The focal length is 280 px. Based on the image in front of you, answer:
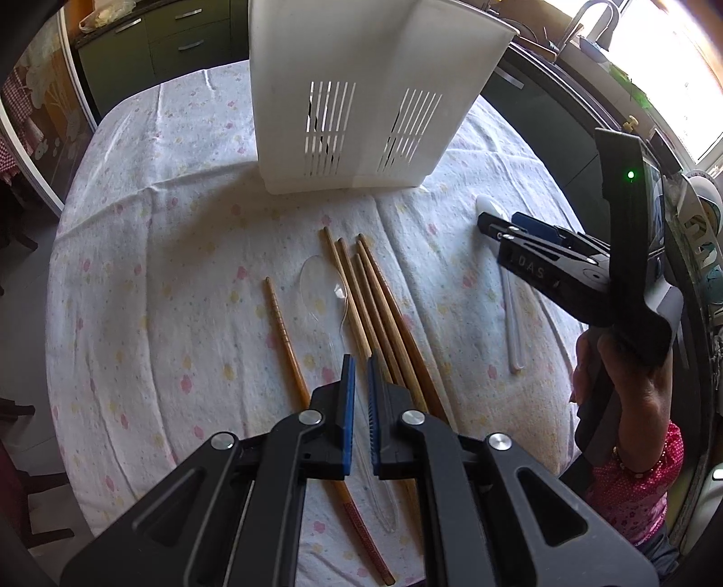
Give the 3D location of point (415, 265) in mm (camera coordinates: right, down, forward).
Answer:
(40, -22, 195)

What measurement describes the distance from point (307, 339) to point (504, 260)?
13.0 cm

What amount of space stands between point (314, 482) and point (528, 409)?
16.5 cm

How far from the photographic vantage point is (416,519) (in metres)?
0.13

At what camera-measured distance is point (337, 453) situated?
6.7 cm

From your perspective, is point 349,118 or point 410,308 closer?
point 349,118

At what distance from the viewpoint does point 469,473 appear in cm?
6.2

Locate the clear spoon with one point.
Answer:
(337,311)

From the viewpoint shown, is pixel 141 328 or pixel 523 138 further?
pixel 523 138

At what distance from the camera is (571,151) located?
0.43m

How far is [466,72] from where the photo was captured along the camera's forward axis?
11.2cm

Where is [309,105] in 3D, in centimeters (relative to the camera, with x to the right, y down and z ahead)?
(-2.7, -10.4, 12.4)

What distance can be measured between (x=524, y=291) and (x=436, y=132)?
15.0 cm

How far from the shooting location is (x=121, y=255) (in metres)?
0.15

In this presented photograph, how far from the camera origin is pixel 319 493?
132mm

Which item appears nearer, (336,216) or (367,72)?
(367,72)

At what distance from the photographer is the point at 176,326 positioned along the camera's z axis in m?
0.15

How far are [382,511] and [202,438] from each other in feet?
0.39
